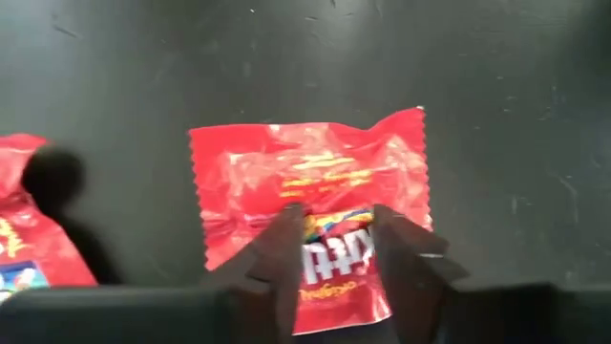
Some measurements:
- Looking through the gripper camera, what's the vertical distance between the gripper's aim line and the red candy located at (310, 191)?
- 1.7 centimeters up
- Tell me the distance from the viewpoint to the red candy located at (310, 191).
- approx. 9.4 centimeters
